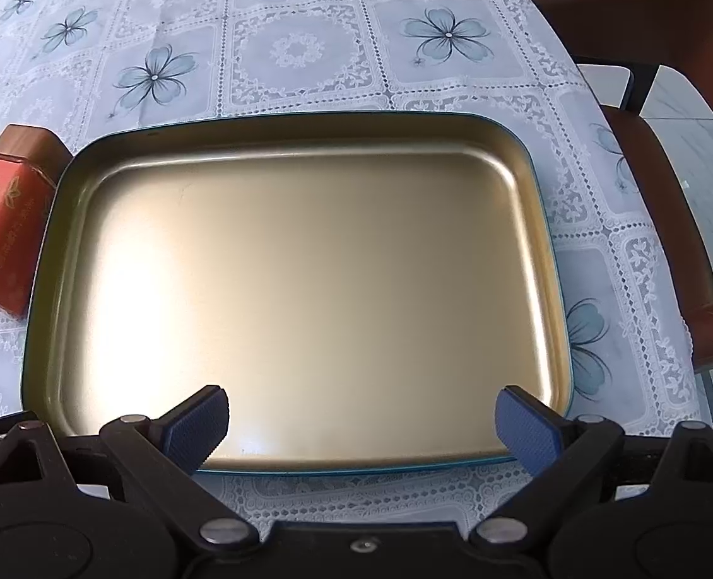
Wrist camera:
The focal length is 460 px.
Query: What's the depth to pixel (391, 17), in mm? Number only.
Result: 363
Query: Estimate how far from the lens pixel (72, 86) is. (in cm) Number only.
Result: 34.9
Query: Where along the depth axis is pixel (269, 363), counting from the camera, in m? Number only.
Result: 0.256
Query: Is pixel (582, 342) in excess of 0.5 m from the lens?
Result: no
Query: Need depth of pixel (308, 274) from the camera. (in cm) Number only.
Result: 27.4
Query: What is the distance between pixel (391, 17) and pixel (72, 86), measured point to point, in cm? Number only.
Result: 29.8
